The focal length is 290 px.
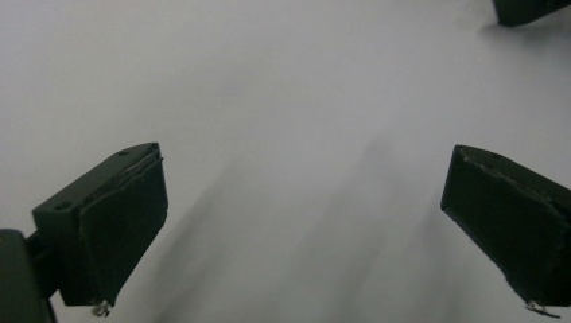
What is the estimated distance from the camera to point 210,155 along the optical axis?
0.415 ft

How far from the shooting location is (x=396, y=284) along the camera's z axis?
0.11 meters

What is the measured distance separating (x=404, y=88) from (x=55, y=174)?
16.3 centimetres

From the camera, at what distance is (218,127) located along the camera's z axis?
13.2 centimetres

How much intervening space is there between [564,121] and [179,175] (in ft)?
0.60

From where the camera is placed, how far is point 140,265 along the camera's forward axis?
0.11 meters

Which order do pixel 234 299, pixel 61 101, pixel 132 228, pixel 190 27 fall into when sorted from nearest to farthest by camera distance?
pixel 132 228 < pixel 234 299 < pixel 61 101 < pixel 190 27

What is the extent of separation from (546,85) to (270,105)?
14.2cm

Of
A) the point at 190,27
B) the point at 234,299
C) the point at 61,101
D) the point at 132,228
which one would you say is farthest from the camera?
the point at 190,27

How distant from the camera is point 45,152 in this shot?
0.408 ft

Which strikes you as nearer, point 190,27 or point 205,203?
point 205,203

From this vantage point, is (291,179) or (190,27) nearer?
(291,179)

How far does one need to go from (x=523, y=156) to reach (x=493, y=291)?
64 mm

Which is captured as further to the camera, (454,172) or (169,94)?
(169,94)

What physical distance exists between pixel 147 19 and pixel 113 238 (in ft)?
0.44

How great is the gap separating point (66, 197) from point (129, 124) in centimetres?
7.7

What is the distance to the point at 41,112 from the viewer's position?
132mm

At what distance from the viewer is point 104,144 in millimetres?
127

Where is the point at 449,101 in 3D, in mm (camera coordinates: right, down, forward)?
(81, -29, 143)

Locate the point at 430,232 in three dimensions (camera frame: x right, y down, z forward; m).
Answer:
(0.059, 0.029, 0.116)

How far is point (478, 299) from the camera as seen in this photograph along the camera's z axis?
10.7cm

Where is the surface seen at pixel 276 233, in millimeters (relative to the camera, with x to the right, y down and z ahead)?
(-3, 28, 114)

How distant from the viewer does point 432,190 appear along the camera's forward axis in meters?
0.12
